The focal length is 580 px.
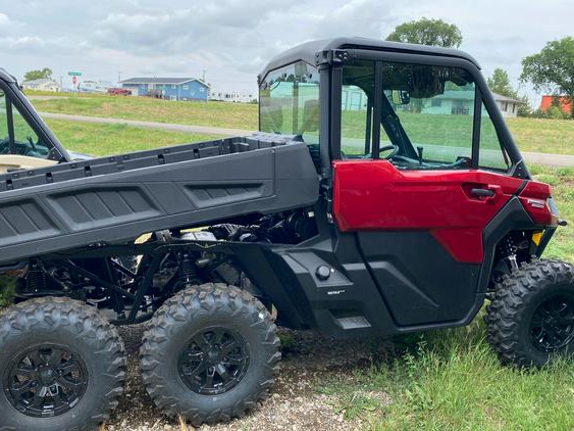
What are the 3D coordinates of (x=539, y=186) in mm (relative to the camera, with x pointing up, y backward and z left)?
(197, -3969, -1707)

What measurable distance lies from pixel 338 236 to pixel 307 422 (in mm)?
1102

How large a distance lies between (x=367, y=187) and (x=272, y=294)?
0.91 metres

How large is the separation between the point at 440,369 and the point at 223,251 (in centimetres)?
158

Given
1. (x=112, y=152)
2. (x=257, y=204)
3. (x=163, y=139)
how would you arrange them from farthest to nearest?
(x=163, y=139)
(x=112, y=152)
(x=257, y=204)

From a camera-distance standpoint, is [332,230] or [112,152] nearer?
[332,230]

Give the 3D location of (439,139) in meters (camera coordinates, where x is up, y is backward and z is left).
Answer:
(0.50, -3.85, -1.01)

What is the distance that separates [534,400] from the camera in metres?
3.54

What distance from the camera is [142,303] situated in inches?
147

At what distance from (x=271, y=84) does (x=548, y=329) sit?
262 centimetres

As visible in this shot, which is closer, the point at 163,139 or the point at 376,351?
the point at 376,351

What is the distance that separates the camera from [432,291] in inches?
147

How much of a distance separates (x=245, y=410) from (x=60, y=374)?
106cm

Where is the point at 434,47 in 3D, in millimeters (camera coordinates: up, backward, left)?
(1052, -3660, -926)

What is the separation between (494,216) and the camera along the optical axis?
381cm

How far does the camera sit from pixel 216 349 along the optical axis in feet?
10.9

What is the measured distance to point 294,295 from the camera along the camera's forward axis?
3.61m

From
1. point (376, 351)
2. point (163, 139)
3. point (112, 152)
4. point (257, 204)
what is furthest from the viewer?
point (163, 139)

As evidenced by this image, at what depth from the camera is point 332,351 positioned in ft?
14.1

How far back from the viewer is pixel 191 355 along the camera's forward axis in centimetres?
326

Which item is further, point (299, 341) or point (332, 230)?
point (299, 341)

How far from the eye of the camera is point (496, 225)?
12.5 ft

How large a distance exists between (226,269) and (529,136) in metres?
22.2
